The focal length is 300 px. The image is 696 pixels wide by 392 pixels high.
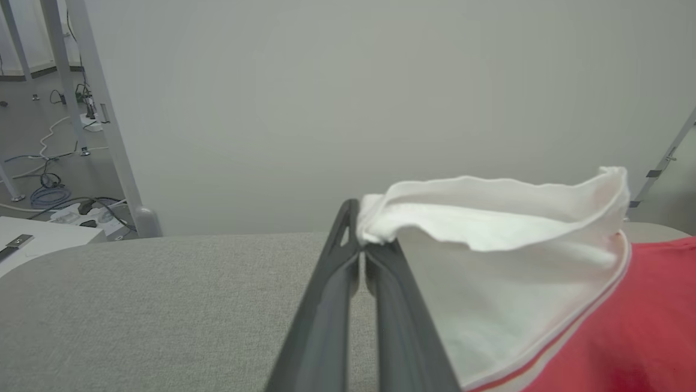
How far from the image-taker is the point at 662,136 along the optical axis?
24.71 inches

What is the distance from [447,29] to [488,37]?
0.077m

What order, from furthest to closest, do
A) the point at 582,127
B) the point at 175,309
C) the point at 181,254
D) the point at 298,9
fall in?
the point at 582,127 → the point at 298,9 → the point at 181,254 → the point at 175,309

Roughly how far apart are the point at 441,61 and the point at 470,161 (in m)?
0.222

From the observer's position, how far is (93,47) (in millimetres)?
436

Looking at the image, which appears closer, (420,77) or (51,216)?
(420,77)

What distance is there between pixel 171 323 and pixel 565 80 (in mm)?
721

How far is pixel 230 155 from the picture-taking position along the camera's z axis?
0.559 m

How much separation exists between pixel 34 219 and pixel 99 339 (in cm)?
101.5

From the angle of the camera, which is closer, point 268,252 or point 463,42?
point 268,252

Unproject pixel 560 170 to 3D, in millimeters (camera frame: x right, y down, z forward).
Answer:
(487, -59, 652)

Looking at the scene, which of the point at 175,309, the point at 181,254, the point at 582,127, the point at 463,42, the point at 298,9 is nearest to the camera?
the point at 175,309

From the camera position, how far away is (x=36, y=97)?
183.9 centimetres

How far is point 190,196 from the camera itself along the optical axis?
603mm

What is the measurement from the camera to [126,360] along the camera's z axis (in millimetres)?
239

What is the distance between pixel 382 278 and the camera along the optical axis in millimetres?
74

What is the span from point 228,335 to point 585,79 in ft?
2.366

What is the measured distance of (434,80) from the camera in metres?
0.512

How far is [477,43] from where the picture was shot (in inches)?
19.12

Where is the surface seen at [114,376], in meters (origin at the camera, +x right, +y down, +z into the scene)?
(-0.186, 0.144, 0.228)

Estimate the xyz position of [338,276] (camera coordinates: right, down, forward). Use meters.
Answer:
(-0.002, 0.020, 0.073)

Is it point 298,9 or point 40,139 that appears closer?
point 298,9

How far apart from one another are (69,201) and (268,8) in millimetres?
1056
